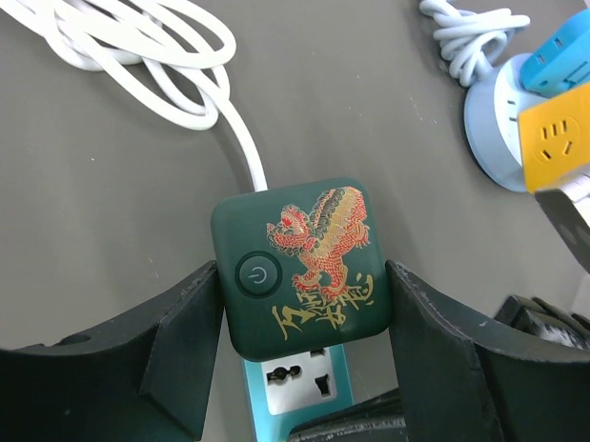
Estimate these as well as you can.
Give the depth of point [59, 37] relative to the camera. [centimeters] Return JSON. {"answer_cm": 18.4}
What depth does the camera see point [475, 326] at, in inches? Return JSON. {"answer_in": 3.2}
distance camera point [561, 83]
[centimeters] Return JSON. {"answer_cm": 25.4}
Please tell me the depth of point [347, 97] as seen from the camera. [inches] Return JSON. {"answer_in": 10.0}
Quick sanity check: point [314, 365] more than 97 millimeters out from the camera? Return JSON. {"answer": true}
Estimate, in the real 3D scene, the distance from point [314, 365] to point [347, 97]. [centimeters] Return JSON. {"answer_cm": 17.4}
